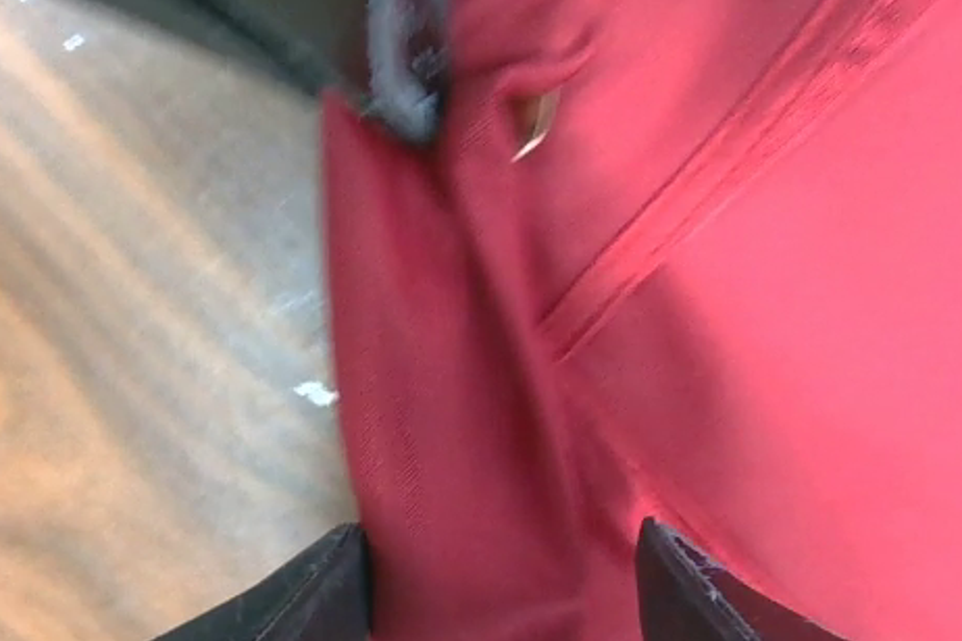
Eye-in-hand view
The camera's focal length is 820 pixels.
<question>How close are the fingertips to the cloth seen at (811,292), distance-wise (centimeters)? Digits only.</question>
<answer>7.5</answer>
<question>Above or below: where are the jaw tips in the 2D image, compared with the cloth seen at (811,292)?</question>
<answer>below</answer>
